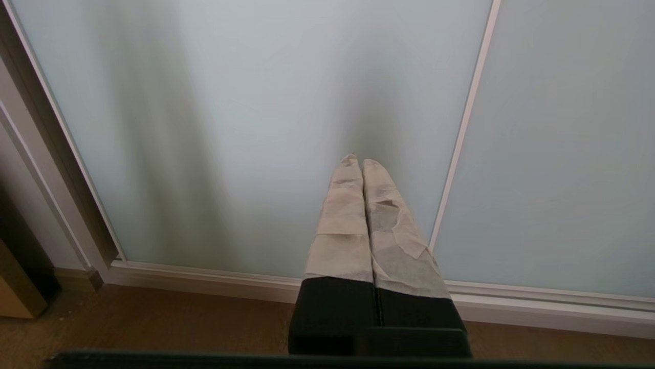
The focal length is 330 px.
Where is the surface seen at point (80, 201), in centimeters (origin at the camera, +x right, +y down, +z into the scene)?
(-63.5, 3.6, 82.8)

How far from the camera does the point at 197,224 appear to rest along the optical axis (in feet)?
2.722

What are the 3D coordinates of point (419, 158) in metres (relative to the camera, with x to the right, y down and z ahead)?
(0.177, -0.056, 0.657)

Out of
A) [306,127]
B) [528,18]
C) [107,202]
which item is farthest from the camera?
[107,202]

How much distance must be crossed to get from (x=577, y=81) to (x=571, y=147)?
128 millimetres

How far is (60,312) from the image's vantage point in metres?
0.926

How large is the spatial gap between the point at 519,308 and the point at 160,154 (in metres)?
0.941

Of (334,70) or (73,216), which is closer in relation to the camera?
(334,70)

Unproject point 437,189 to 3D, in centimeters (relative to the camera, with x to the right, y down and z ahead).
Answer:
(22.5, 0.6, 69.6)

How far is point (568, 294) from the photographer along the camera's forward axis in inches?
33.07

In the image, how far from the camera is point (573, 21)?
1.619 feet

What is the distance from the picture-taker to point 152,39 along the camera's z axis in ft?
1.879

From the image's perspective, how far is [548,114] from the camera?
0.579 meters

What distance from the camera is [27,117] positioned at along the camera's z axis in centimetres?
67.2

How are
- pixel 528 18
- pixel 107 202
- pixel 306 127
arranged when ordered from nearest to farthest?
pixel 528 18 → pixel 306 127 → pixel 107 202

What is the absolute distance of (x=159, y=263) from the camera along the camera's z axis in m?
0.945

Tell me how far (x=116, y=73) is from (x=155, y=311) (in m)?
0.651

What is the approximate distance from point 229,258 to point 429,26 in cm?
72.5

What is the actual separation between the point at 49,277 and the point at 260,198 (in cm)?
73.7

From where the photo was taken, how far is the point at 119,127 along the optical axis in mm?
685

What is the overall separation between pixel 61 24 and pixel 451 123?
719mm

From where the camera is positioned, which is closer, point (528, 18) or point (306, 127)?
point (528, 18)
